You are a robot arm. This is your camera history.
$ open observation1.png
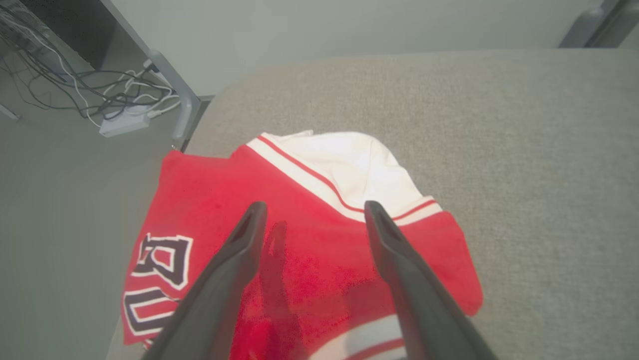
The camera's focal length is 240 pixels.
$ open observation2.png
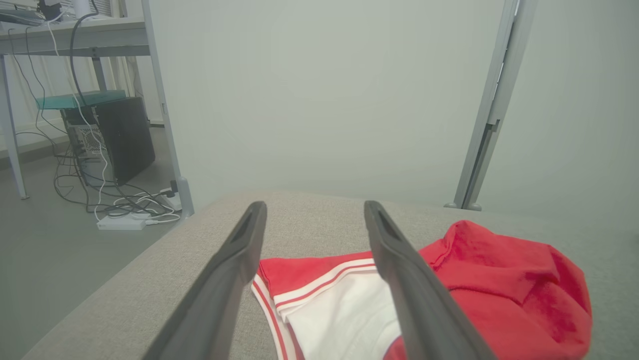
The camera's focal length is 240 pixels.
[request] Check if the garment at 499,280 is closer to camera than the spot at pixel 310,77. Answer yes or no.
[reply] yes
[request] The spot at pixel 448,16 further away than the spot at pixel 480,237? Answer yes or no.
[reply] yes
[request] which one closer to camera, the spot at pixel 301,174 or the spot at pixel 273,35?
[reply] spot at pixel 273,35
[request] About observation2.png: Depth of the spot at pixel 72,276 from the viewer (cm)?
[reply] 80
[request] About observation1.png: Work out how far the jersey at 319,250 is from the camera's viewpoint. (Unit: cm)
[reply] 12
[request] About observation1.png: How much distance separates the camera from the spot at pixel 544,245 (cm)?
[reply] 15
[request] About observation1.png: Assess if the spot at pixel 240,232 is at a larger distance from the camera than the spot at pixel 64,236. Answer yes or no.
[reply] no
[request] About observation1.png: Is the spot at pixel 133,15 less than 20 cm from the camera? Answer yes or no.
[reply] no
